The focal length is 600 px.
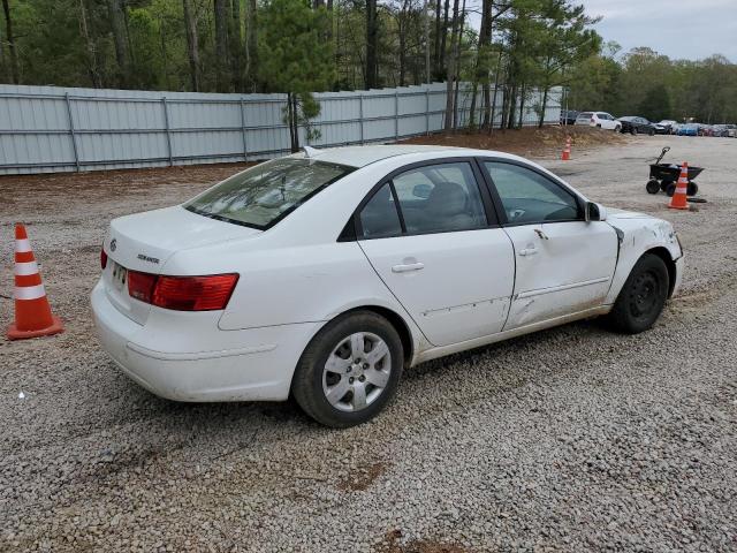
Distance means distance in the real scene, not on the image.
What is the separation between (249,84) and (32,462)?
23694 mm

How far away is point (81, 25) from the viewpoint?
95.8 feet

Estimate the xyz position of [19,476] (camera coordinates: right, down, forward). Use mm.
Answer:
(-1753, 1002, 3016)

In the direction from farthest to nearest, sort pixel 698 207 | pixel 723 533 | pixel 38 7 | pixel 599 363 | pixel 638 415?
pixel 38 7 → pixel 698 207 → pixel 599 363 → pixel 638 415 → pixel 723 533

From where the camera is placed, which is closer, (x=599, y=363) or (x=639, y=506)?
(x=639, y=506)

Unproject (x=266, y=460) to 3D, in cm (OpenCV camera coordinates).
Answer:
(-54, 97, 319)

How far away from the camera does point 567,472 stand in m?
3.10

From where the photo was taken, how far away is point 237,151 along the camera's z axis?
21.1m

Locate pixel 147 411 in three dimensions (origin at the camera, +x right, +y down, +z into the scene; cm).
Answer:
(-134, 82, 365)

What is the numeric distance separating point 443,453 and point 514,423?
1.85 ft

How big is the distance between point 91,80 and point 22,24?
8767 mm

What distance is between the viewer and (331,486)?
2982mm

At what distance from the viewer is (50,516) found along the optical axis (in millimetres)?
2723

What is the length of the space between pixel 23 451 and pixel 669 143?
130 feet

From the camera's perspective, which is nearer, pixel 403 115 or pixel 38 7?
pixel 403 115

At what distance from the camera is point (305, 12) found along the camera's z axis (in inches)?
754

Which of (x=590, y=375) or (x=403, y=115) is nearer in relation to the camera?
(x=590, y=375)

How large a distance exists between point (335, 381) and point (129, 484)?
45.8 inches

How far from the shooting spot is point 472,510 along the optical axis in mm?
2805

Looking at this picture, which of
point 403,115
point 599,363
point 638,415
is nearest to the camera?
point 638,415

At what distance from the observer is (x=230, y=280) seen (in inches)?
116

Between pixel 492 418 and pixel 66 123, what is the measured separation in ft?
55.5

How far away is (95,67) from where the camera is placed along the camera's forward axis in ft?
87.9
